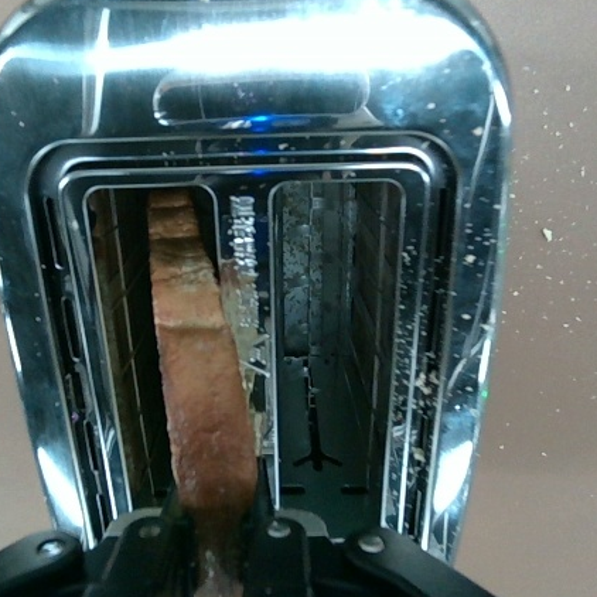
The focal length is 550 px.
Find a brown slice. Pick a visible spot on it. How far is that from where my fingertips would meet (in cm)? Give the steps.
Where the fingertips would meet: at (223, 486), depth ≈ 16.4 cm
Brown slice: at (211, 432), depth ≈ 13.1 cm
Forward = object depth − fingertip depth = 13.1 − 16.4 = -3.3 cm
Right of the fingertips ≈ -0.1 cm
Down from the fingertips ≈ -2.6 cm
Straight-line distance = √(forward² + right² + down²) = √((-3.3)² + (-0.1)² + (-2.6)²) = 4.2 cm
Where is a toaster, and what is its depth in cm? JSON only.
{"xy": [320, 96], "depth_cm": 13.5}
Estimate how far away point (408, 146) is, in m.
0.14
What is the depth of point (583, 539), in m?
0.42
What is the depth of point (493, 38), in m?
0.30
